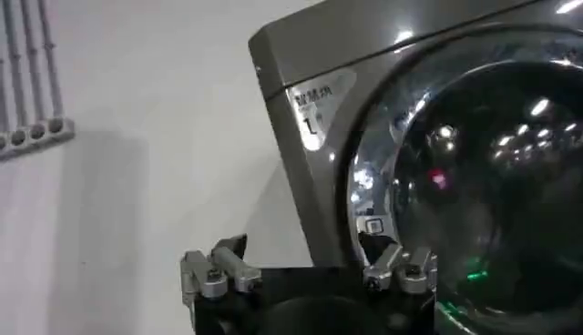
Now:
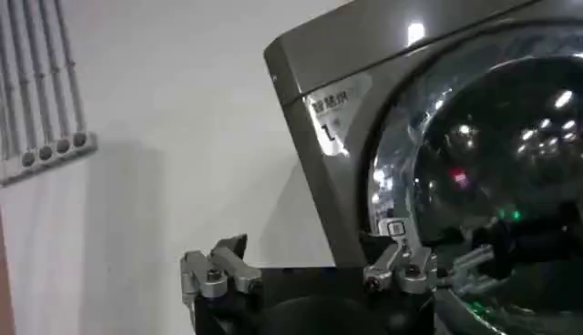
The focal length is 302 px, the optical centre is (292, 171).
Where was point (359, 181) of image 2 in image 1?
[339, 179]
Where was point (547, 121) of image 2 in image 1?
[524, 128]
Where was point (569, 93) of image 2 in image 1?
[546, 101]
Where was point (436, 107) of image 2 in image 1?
[418, 107]
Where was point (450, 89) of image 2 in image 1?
[432, 89]
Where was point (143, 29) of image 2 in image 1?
[129, 15]
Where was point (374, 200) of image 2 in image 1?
[354, 199]
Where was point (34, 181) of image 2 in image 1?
[5, 167]
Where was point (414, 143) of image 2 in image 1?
[394, 142]
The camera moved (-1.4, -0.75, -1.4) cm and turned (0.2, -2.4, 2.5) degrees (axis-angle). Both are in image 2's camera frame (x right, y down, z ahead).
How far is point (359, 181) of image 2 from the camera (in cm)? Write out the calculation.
Match in image 1: (339, 179)
Lens distortion: small
With the camera's turn undone = (339, 179) rotated by (-0.2, 2.4, -2.5) degrees = (352, 178)
Parallax in x = 352 - 359 = -7 px, too small to triangulate
Estimated depth ~ 50.1 cm
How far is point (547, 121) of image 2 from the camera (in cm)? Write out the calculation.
Match in image 1: (524, 128)
Lens distortion: small
With the camera's turn undone = (524, 128) rotated by (-0.2, 2.4, -2.5) degrees = (542, 117)
Parallax in x = 542 - 547 = -5 px, too small to triangulate
Estimated depth ~ 48.2 cm
